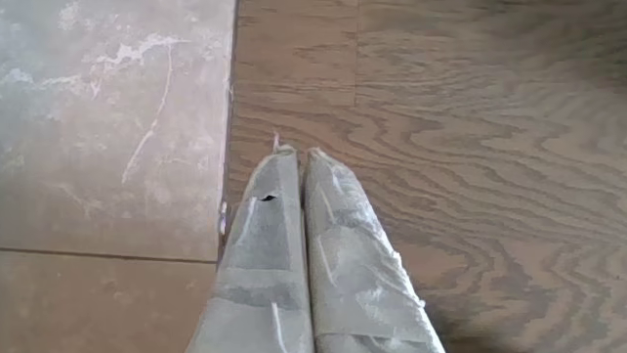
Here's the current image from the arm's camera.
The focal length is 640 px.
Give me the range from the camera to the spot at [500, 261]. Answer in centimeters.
Close to 65.1 cm.
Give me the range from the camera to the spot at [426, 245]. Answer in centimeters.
Close to 64.6 cm.
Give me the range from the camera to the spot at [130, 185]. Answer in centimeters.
Close to 62.1 cm.
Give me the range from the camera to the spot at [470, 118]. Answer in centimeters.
Close to 67.1 cm.
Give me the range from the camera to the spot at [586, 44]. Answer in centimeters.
Close to 69.6 cm.
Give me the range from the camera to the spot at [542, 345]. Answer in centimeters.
Close to 64.3 cm.
